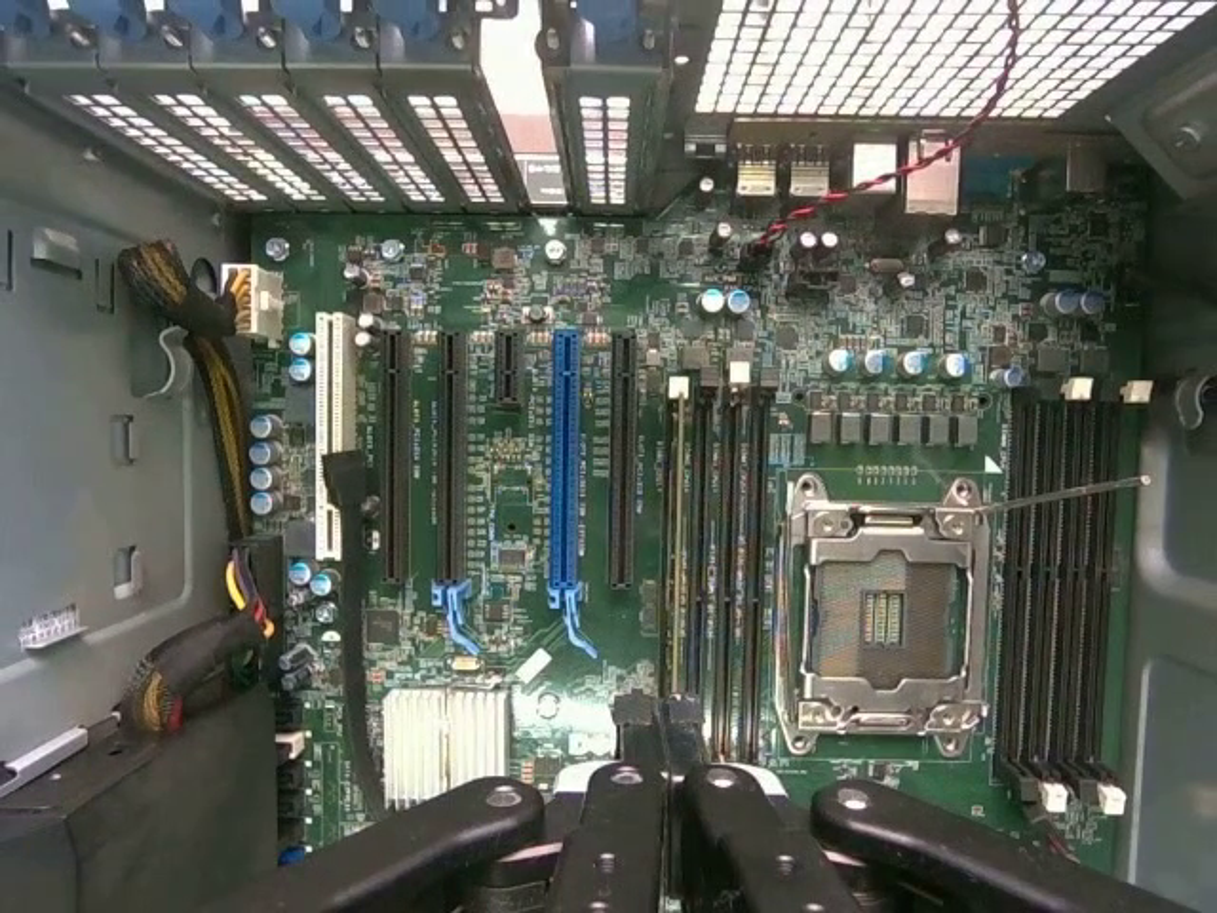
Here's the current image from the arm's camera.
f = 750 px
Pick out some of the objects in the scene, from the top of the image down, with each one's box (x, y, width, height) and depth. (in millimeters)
1. green motherboard: [253, 173, 892, 675], 273 mm
2. black cable bundle: [118, 240, 133, 302], 203 mm
3. black expansion slot: [380, 329, 33, 255], 263 mm
4. blue expansion slot: [548, 329, 49, 329], 263 mm
5. black expansion slot: [494, 329, 31, 80], 263 mm
6. black expansion slot: [608, 331, 31, 259], 264 mm
7. black expansion slot: [435, 331, 33, 253], 271 mm
8. black expansion slot: [738, 369, 40, 394], 257 mm
9. black expansion slot: [685, 371, 36, 325], 255 mm
10. black expansion slot: [711, 386, 33, 373], 262 mm
11. black expansion slot: [995, 396, 127, 409], 272 mm
12. silver CPU socket: [774, 474, 217, 283], 273 mm
13. black cable bundle: [120, 612, 144, 120], 210 mm
14. silver heatsink: [382, 689, 128, 119], 270 mm

